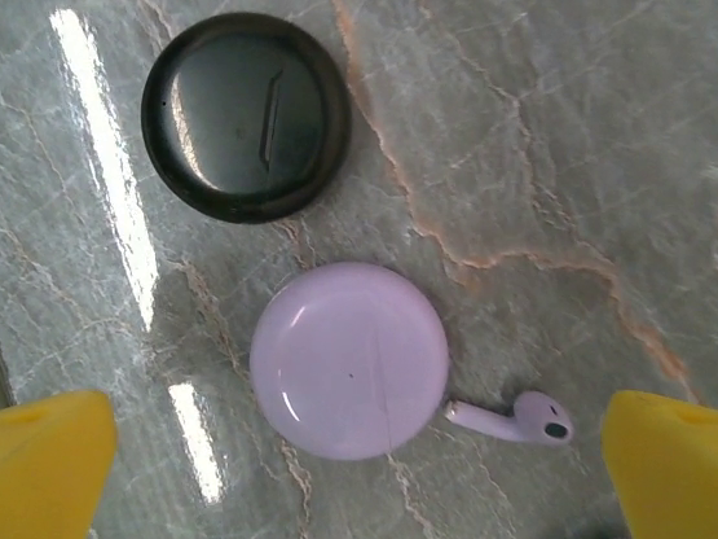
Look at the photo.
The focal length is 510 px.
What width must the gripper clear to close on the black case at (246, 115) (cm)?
4.8cm wide.
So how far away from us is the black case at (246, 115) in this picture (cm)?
Roughly 11.4cm.
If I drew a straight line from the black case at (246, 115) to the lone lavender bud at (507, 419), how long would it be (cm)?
~10.7cm
